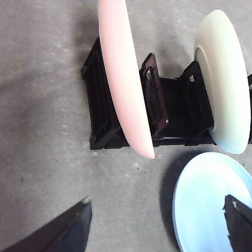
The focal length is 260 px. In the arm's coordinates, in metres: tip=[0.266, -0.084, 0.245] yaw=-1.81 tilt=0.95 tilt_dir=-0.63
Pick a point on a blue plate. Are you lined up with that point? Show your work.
Blue plate: at (216, 216)
Going straight down, the gripper lands at: (66, 251)
Offset right in the image ≈ 0.214 m
Offset up in the image ≈ 0.058 m
Image right, in the arm's axes = (cos(yaw), sin(yaw)) = (cos(-1.81), sin(-1.81)) = (-0.237, -0.972)
Image up, in the arm's axes = (-sin(yaw), cos(yaw)) = (0.972, -0.237)
Move = offset right · image right + offset up · image up = 0.214 · (-0.237, -0.972) + 0.058 · (0.972, -0.237) = (0.006, -0.222) m
Goal = tip + move = (0.266, -0.084) + (0.006, -0.222) = (0.272, -0.306) m
Length of the move = √(0.006² + (-0.222)²) = 0.222 m
Lined up (within 0.02 m)? 0.222 ≥ 0.02, so no
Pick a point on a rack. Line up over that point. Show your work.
Rack: at (172, 104)
Going straight down, the gripper lands at: (66, 251)
Offset right in the image ≈ 0.127 m
Offset up in the image ≈ 0.225 m
Image right, in the arm's axes = (cos(yaw), sin(yaw)) = (cos(-1.81), sin(-1.81)) = (-0.237, -0.972)
Image up, in the arm's axes = (-sin(yaw), cos(yaw)) = (0.972, -0.237)
Move = offset right · image right + offset up · image up = 0.127 · (-0.237, -0.972) + 0.225 · (0.972, -0.237) = (0.189, -0.177) m
Goal = tip + move = (0.266, -0.084) + (0.189, -0.177) = (0.455, -0.261) m
Length of the move = √(0.189² + (-0.177)²) = 0.259 m
Lined up before moving (within 0.02 m)? 0.259 ≥ 0.02, so no
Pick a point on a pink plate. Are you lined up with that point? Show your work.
Pink plate: at (120, 76)
Going straight down, the gripper lands at: (66, 251)
Offset right in the image ≈ -0.007 m, ignoring height (the point only appears right of the landing spot because of the viewpoint)
Offset up in the image ≈ 0.121 m
Image right, in the arm's axes = (cos(yaw), sin(yaw)) = (cos(-1.81), sin(-1.81)) = (-0.237, -0.972)
Image up, in the arm's axes = (-sin(yaw), cos(yaw)) = (0.972, -0.237)
Move = offset right · image right + offset up · image up = -0.007 · (-0.237, -0.972) + 0.121 · (0.972, -0.237) = (0.119, -0.022) m
Goal = tip + move = (0.266, -0.084) + (0.119, -0.022) = (0.385, -0.106) m
Length of the move = √(0.119² + (-0.022)²) = 0.121 m
Lined up (within 0.02 m)? 0.121 ≥ 0.02, so no
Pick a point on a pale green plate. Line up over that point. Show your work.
Pale green plate: at (224, 81)
Going straight down, the gripper lands at: (66, 251)
Offset right in the image ≈ 0.118 m
Offset up in the image ≈ 0.170 m
Image right, in the arm's axes = (cos(yaw), sin(yaw)) = (cos(-1.81), sin(-1.81)) = (-0.237, -0.972)
Image up, in the arm's axes = (-sin(yaw), cos(yaw)) = (0.972, -0.237)
Move = offset right · image right + offset up · image up = 0.118 · (-0.237, -0.972) + 0.170 · (0.972, -0.237) = (0.137, -0.155) m
Goal = tip + move = (0.266, -0.084) + (0.137, -0.155) = (0.403, -0.239) m
Length of the move = √(0.137² + (-0.155)²) = 0.207 m
Lined up before moving (within 0.02 m)? 0.207 ≥ 0.02, so no
